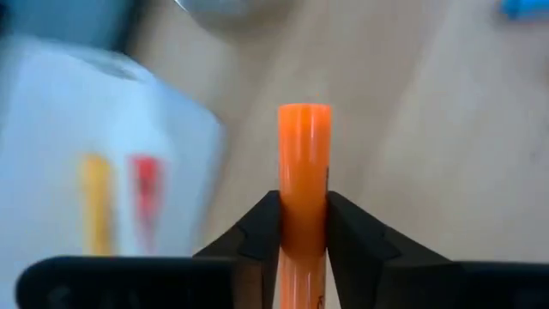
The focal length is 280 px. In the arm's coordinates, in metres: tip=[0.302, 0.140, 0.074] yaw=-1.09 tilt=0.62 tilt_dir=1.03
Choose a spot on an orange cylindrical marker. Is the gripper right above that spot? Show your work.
Orange cylindrical marker: pixel (304, 167)
Where the gripper would land: (302, 205)
Offset right in the picture ≈ 0.006 m
Offset up in the picture ≈ 0.012 m
Picture right, in the arm's axes = (cos(yaw), sin(yaw)) = (cos(-1.09), sin(-1.09)) = (0.462, -0.887)
Picture up, in the arm's axes = (-sin(yaw), cos(yaw)) = (0.887, 0.462)
Move = offset right · picture right + offset up · picture up = 0.006 · (0.462, -0.887) + 0.012 · (0.887, 0.462) = (0.013, 0.000) m
New position = tip + move = (0.302, 0.140) + (0.013, 0.000) = (0.315, 0.140) m
Length of the move = √(0.013² + 0.000²) = 0.013 m
Lined up (within 0.02 m)? 0.013 < 0.02, so yes
